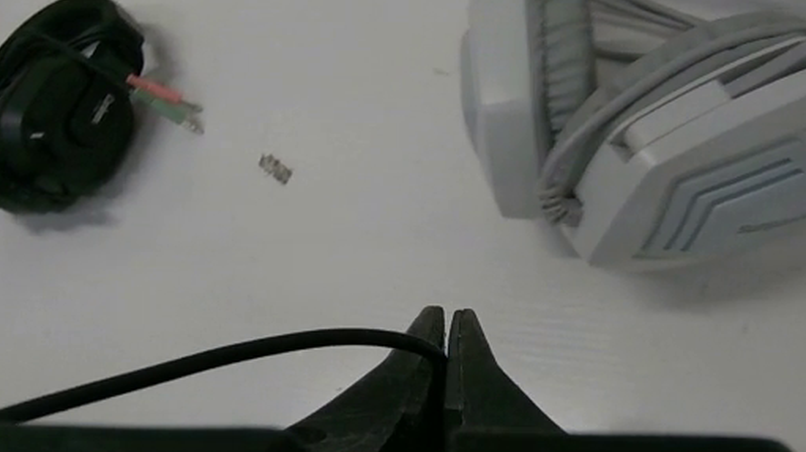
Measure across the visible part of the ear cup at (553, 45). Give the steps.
Real span ≈ 2.2 cm
Endpoints: (530, 47), (592, 42)
Apparent span = sqrt((592 - 530)^2 + (47 - 42)^2) = 62 px
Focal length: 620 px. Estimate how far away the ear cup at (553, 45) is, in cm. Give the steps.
Depth = focal length * real span / apparent span = 620 * 2.2 / 62 = 22.0 cm
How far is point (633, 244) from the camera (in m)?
0.21
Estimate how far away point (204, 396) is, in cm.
32.2
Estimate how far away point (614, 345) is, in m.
0.26
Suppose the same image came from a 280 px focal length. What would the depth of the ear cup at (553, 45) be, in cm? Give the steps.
Depth = focal length * real span / apparent span = 280 * 2.2 / 62 = 9.9 cm
